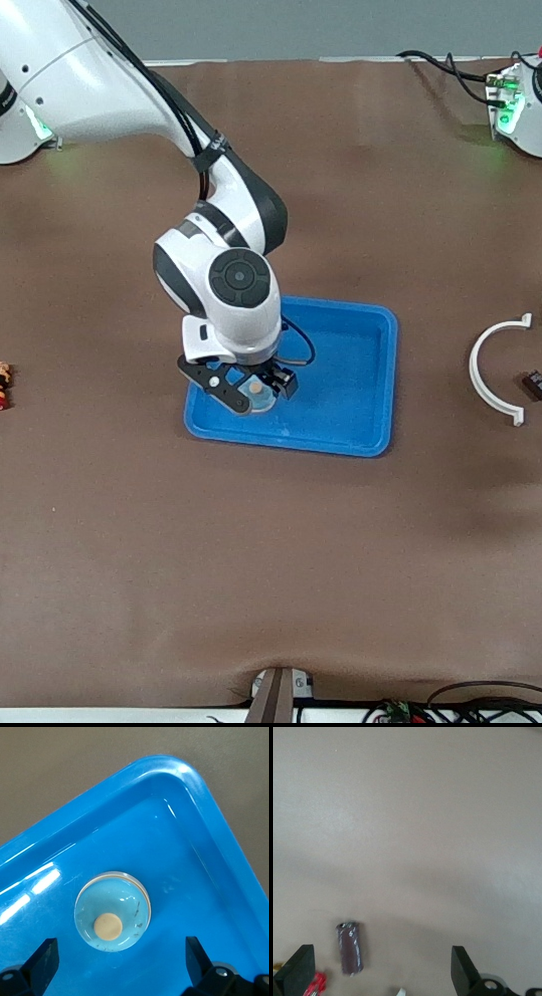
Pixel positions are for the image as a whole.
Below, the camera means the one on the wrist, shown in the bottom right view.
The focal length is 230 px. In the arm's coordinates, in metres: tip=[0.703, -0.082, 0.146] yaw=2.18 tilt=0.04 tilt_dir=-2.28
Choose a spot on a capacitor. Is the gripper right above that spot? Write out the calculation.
Capacitor: pixel (350, 948)
Where the gripper would land: (391, 910)
Error right in the image: about -0.052 m
Error up in the image: about -0.042 m
Image right, in the arm's axes = (cos(yaw), sin(yaw)) = (cos(2.18), sin(2.18)) = (-0.572, 0.820)
Image up, in the arm's axes = (-sin(yaw), cos(yaw)) = (-0.820, -0.572)
Move = error right * image right + error up * image up = -0.052 * (-0.572, 0.820) + (-0.042) * (-0.820, -0.572) = (0.064, -0.019) m
New position = tip + move = (0.703, -0.082) + (0.064, -0.019) = (0.767, -0.101) m
Length of the move = sqrt(0.064^2 + (-0.019)^2) = 0.067 m
Lined up (within 0.02 m)? 0.067 >= 0.02, so no
